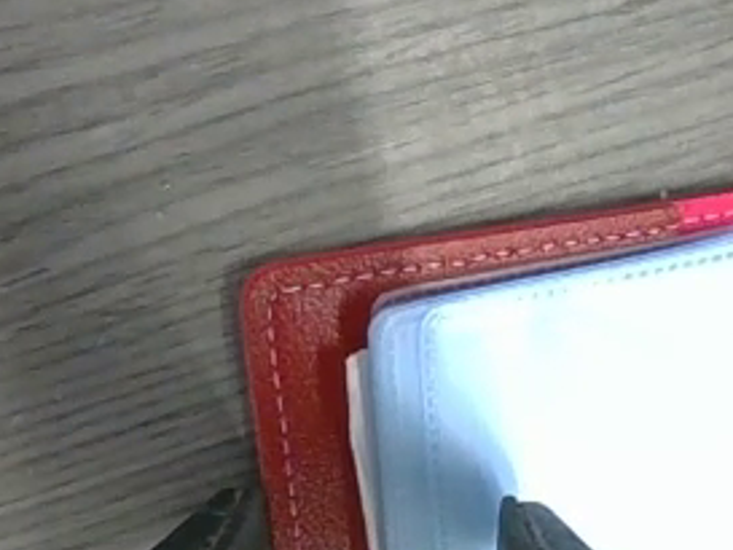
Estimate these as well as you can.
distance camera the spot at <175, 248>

~13.7 cm

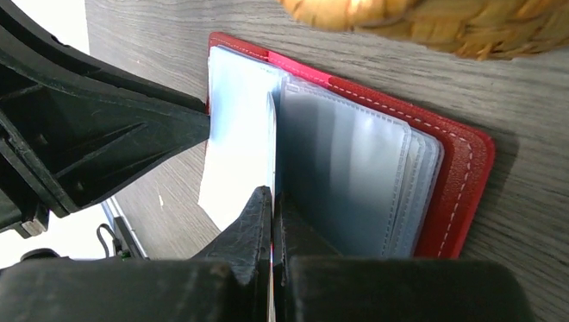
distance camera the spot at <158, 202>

~35.0 cm

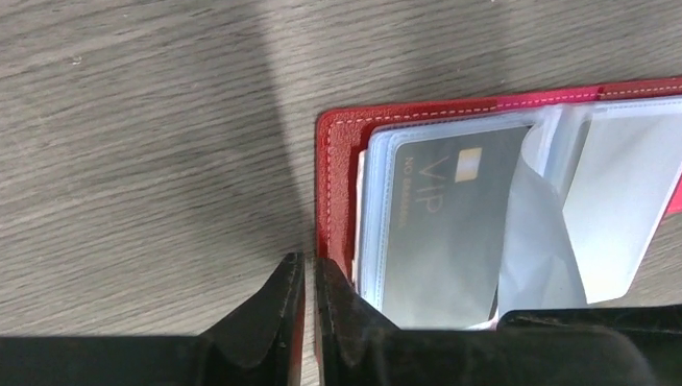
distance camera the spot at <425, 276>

~16.2 cm

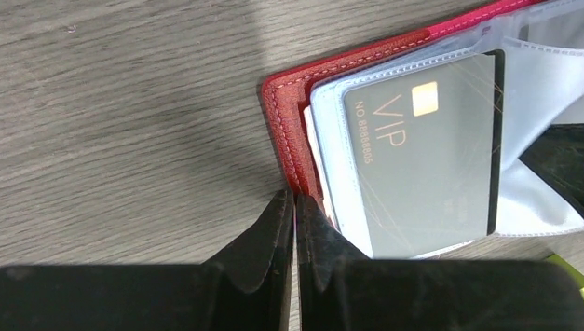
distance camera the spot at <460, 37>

~13.5 cm

